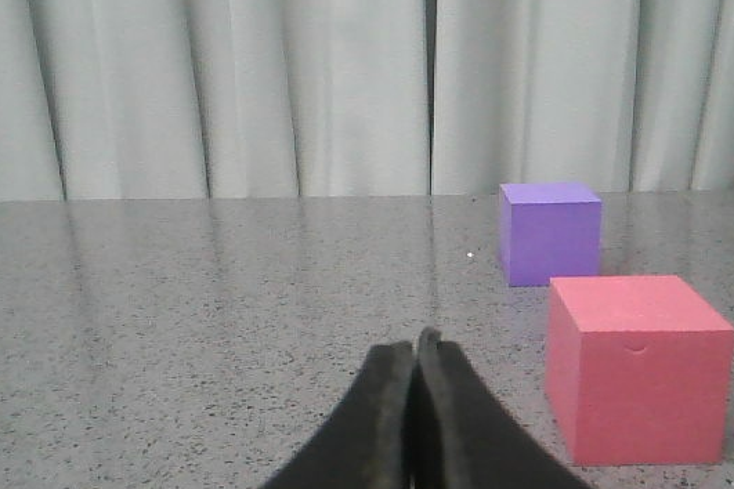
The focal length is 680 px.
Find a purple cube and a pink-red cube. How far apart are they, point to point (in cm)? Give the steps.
Purple cube: pixel (552, 220), depth ≈ 45.5 cm
Pink-red cube: pixel (640, 350), depth ≈ 26.3 cm
Gap in the image plane ≈ 5.3 cm
Depth gap = 45.5 - 26.3 = 19.2 cm
Straight-line distance = √(gap in the image plane² + depth gap²) = √(5.3² + 19.2²) = 19.9 cm
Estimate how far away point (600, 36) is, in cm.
67.9
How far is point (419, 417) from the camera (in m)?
0.10
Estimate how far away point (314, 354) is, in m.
0.38
